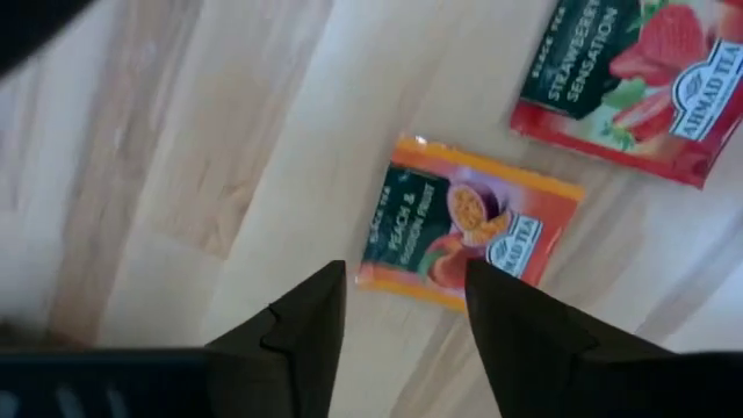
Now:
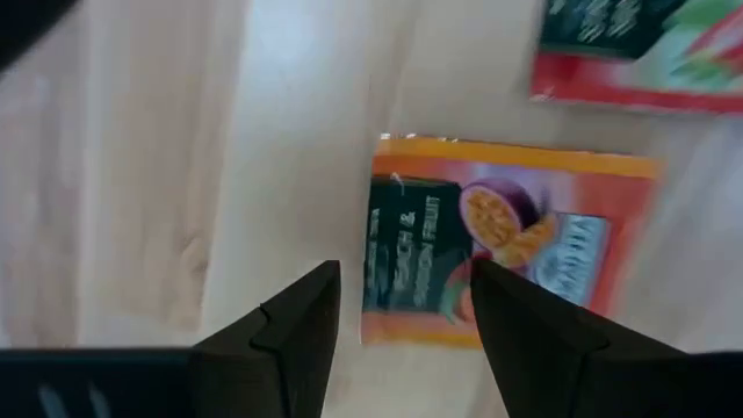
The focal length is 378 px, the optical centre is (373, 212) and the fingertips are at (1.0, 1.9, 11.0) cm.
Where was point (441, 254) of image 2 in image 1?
[427, 228]
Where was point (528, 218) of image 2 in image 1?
[492, 213]
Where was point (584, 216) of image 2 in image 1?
[529, 218]
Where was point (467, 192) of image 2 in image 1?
[454, 187]
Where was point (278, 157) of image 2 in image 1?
[322, 136]
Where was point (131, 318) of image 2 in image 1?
[174, 243]
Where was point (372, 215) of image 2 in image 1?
[384, 190]
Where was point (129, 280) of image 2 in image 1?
[181, 212]
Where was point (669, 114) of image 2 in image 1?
[595, 160]
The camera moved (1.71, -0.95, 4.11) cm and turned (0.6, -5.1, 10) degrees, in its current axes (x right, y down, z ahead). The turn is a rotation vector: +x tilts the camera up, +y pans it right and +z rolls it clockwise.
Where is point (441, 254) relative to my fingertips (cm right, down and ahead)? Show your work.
In image 1: (427, 228)
Lens distortion: small
With the camera's turn undone = (427, 228) rotated by (-0.6, 5.1, -10) degrees = (464, 220)
Disparity in y = 220 - 254 = -34 px
Pixels from centre = 220 - 212 = 8 px
Depth = (focal length · move down - pixels from centre · move ahead) / disparity = (378 · (-0.95) - 8 · 4.11) / (-34) = (-359.1 - 32.88) / (-34) = -391.98 / (-34) = 11.5 cm
Right of the camera = (x - centre x) · depth / focal length = (441 - 373) · 11.5 / 378 = 2.1 cm
Down from the camera = (y - centre y) · depth / focal length = (254 - 212) · 11.5 / 378 = 1.3 cm
Offset = (right, down, depth) - fingertips = (2.1, 1.3, 11.5) - (1.0, 1.9, 11.0) = (1.1, -0.6, 0.5) cm
Between the fingers? maybe
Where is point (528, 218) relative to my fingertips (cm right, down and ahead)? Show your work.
In image 1: (492, 213)
Lens distortion: small
With the camera's turn undone = (492, 213) rotated by (-0.6, 5.1, -10) degrees = (529, 193)
Disparity in y = 193 - 218 = -25 px
Pixels from centre = 193 - 212 = -19 px
Depth = (focal length · move down - pixels from centre · move ahead) / disparity = (378 · (-0.95) - (-19) · 4.11) / (-25) = (-359.1 - (-78.09)) / (-25) = -281.01 / (-25) = 11.2 cm
Right of the camera = (x - centre x) · depth / focal length = (528 - 373) · 11.2 / 378 = 4.6 cm
Down from the camera = (y - centre y) · depth / focal length = (218 - 212) · 11.2 / 378 = 0.2 cm
Offset = (right, down, depth) - fingertips = (4.6, 0.2, 11.2) - (1.0, 1.9, 11.0) = (3.6, -1.7, 0.2) cm
Between the fingers? maybe
